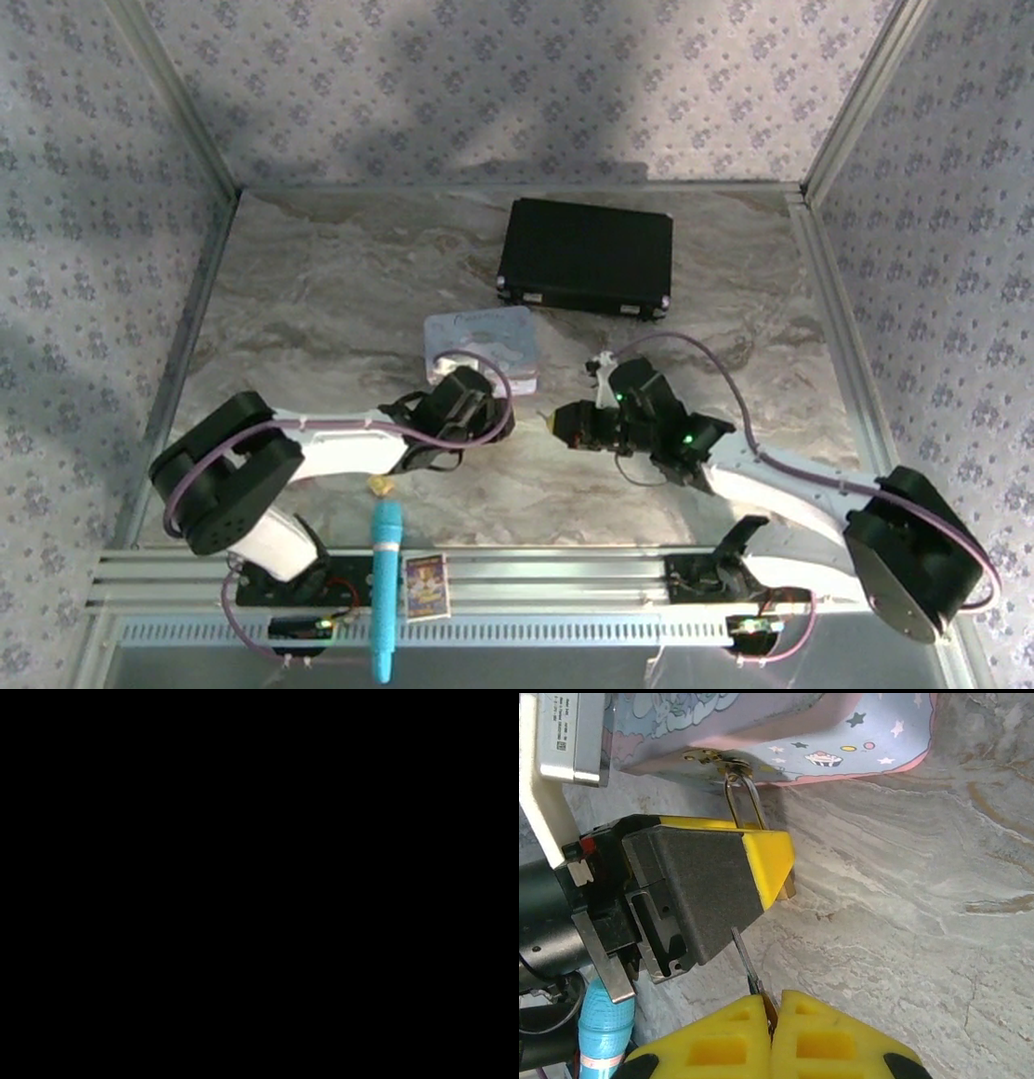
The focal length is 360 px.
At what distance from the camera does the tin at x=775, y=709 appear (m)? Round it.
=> 0.12 metres
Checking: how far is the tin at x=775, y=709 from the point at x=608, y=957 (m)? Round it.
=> 0.11 metres
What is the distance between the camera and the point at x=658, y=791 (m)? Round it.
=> 0.33 metres
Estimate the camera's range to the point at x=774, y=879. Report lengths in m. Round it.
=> 0.17 metres
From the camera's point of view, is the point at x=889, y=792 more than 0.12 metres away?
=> yes
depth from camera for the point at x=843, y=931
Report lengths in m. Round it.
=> 0.18 metres
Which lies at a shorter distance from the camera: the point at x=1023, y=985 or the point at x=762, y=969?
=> the point at x=1023, y=985
